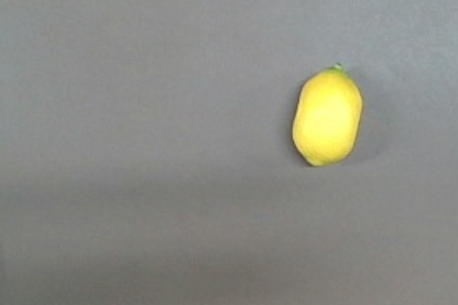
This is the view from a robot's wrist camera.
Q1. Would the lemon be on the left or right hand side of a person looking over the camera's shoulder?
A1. right

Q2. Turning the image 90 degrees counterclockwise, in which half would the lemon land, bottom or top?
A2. top

